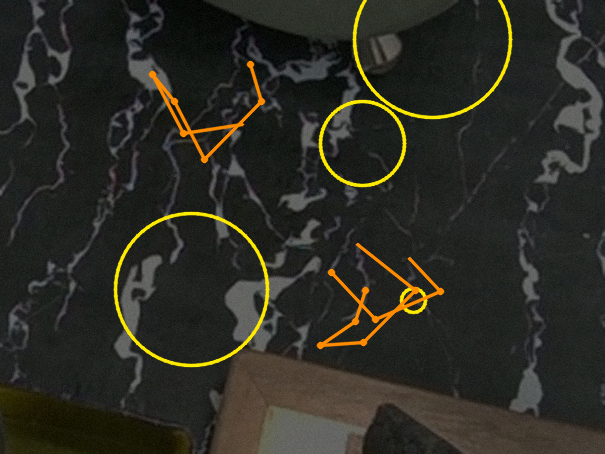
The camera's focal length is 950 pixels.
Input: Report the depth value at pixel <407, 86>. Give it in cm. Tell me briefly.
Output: The depth is 50 cm.
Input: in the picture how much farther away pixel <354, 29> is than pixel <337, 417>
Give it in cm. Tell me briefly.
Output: It's 8 cm deeper.
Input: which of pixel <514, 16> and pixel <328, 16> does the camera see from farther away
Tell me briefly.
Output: That would be pixel <514, 16>.
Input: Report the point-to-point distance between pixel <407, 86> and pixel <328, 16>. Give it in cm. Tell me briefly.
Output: Estimated: 7 cm.
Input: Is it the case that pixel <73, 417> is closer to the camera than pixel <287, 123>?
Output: yes
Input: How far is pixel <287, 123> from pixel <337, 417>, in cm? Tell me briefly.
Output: The distance is about 16 cm.
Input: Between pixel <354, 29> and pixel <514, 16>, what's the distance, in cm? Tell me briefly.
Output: Somewhere around 12 cm.
